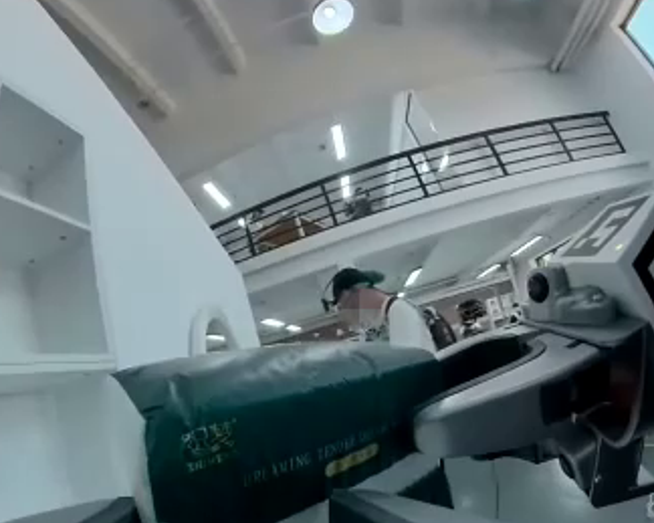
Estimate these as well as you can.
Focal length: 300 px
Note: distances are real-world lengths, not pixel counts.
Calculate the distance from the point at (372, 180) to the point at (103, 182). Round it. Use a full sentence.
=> The straight-line distance between the point at (372, 180) and the point at (103, 182) is 440 cm.
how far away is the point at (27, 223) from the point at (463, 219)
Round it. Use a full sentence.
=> The real-world distance between the point at (463, 219) and the point at (27, 223) is approximately 479 cm.
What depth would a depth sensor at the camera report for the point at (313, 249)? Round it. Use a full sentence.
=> The distance from the camera to the point at (313, 249) comes out to 440 cm.
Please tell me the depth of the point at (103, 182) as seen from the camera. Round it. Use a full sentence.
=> From the lens, the point at (103, 182) is about 109 cm away.
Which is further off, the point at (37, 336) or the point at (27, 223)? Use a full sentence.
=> As for the point at (37, 336) and the point at (27, 223), the farther away is the point at (37, 336).
